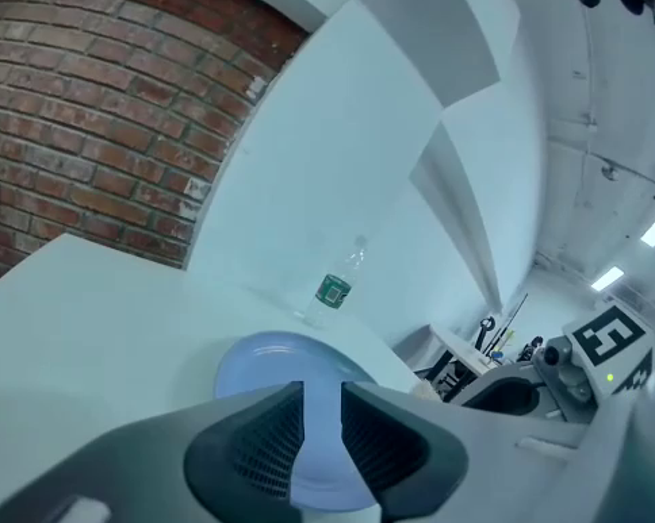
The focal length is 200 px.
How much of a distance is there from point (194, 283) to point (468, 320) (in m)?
3.124

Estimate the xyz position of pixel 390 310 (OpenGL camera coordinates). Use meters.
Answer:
(0.384, -0.291, -1.186)

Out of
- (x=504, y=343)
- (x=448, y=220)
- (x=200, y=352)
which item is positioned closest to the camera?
(x=200, y=352)

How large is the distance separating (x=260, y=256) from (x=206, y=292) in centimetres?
14.1

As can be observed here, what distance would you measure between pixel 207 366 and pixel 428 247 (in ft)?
3.908

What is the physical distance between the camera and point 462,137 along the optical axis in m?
0.664

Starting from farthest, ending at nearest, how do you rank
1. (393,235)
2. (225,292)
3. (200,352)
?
(393,235)
(225,292)
(200,352)

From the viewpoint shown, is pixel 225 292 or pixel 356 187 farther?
pixel 356 187

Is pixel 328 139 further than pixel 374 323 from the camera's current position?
No

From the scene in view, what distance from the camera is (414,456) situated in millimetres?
46

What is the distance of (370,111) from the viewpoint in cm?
43.0

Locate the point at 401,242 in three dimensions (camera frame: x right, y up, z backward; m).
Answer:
(0.359, 0.097, -0.975)

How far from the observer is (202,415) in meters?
0.061

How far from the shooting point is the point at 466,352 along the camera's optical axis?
51.46 inches

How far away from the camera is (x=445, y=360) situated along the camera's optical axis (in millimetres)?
1406

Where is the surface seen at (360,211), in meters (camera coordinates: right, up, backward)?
(0.086, 0.131, -0.529)

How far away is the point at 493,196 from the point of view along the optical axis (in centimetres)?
100.1

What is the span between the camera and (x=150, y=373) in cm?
15.0

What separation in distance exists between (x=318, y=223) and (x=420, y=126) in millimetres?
414

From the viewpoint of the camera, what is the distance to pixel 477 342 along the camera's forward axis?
215.2 cm

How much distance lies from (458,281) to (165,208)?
1.934 m

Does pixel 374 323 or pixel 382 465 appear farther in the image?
pixel 374 323

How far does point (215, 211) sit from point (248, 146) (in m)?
0.136
